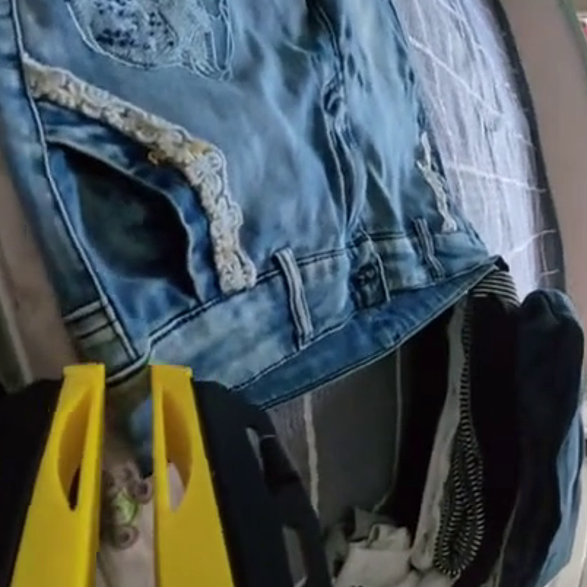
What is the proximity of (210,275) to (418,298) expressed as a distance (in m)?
0.238

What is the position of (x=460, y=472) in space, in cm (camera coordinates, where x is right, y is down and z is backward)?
(19.0, 17.6, -40.9)

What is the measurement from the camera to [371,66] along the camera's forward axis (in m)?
0.427

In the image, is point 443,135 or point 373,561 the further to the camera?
point 443,135

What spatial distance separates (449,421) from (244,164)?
0.350 m

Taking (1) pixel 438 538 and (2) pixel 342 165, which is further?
(1) pixel 438 538

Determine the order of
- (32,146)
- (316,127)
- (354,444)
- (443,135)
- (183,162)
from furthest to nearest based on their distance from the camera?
(443,135) > (354,444) > (316,127) > (183,162) > (32,146)

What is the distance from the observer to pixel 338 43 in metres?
0.323

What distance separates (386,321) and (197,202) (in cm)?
19.6

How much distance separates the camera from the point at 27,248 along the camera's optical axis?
161 millimetres

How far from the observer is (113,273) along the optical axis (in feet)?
0.550

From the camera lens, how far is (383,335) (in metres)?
0.323

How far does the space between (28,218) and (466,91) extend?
937 mm

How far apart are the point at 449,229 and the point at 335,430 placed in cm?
24.9

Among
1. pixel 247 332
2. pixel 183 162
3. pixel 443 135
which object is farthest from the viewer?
pixel 443 135

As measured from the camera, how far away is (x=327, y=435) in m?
0.339

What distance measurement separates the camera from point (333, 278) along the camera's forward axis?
0.938 ft

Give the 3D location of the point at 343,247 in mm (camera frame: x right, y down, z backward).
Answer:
(36, -32, -298)

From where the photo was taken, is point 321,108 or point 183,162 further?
point 321,108

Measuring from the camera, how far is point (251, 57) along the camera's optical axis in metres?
0.256

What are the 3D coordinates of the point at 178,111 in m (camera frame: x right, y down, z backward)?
(-0.053, -0.096, -0.199)

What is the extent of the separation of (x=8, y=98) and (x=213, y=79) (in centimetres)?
12.0

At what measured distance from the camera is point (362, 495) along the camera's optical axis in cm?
39.9
